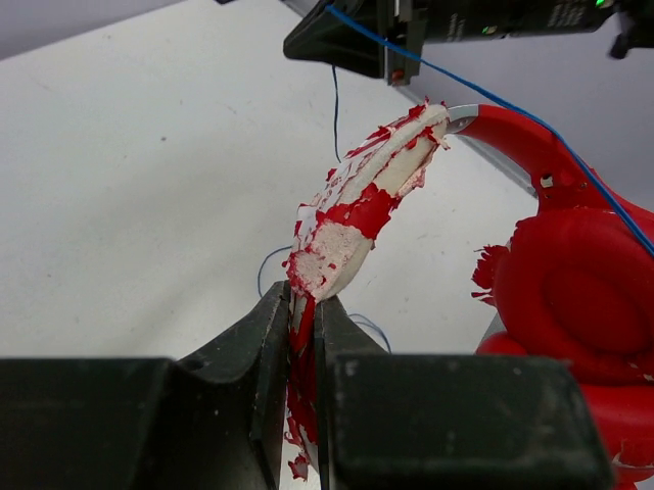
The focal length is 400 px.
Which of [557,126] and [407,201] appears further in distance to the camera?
[557,126]

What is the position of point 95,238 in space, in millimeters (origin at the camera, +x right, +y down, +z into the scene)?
(-245, -12, 437)

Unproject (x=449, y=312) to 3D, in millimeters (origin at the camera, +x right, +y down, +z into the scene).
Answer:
(167, 82, 515)

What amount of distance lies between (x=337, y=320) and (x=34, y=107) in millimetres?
562

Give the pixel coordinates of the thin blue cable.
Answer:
(491, 97)

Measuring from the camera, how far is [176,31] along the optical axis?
2.060ft

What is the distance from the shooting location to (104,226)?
1.464 ft

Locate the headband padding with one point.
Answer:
[358, 214]

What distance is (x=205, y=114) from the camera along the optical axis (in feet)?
1.847

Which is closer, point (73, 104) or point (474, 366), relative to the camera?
point (474, 366)

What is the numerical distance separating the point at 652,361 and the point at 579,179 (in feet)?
0.253

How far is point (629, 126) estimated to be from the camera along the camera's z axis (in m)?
0.595

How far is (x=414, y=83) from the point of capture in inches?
29.22

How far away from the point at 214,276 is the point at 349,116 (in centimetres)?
35.1

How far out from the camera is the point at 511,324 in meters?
0.187

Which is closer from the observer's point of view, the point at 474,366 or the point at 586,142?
the point at 474,366

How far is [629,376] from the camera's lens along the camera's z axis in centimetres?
16.1

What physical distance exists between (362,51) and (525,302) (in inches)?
8.22

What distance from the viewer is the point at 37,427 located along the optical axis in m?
0.031
